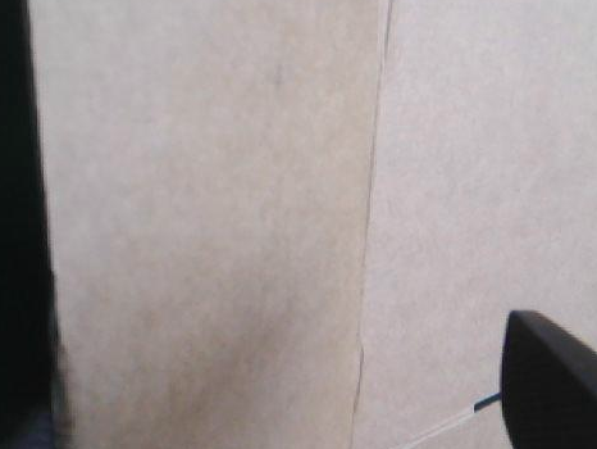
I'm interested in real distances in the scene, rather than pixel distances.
[INFO] distance the point at column 437, row 395 to the point at column 361, row 404: 37 millimetres.
[INFO] foreground pick, the point at column 468, row 21 vs the point at column 577, row 80: The point at column 468, row 21.
[INFO] Euclidean distance the point at column 577, row 80 to the point at column 539, row 139: 28 millimetres.
[INFO] the point at column 539, row 139 depth (from camera): 222 millimetres.
[INFO] depth reading for the point at column 431, row 312: 207 millimetres.
